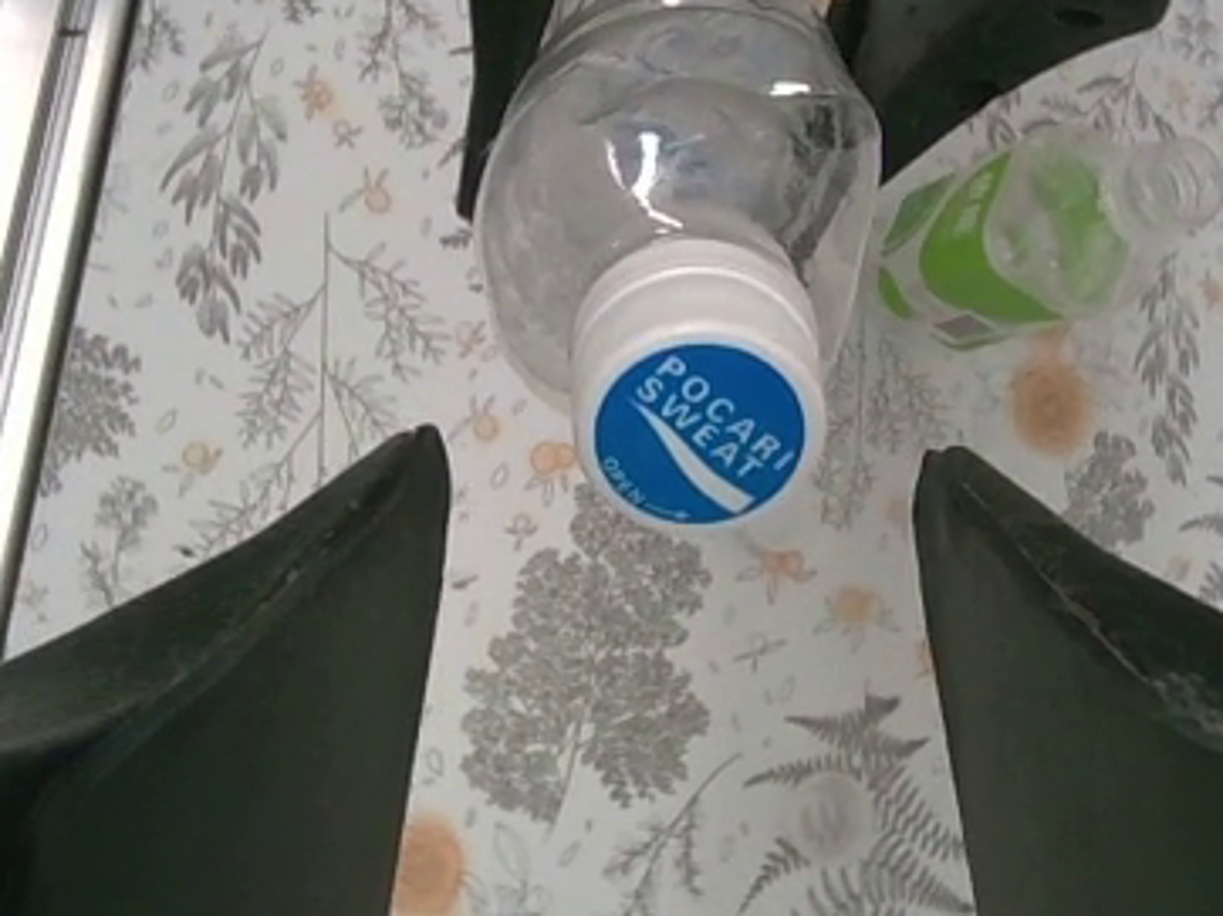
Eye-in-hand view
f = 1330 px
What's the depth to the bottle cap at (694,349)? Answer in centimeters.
14.7 cm
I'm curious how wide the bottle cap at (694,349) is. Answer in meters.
0.028 m
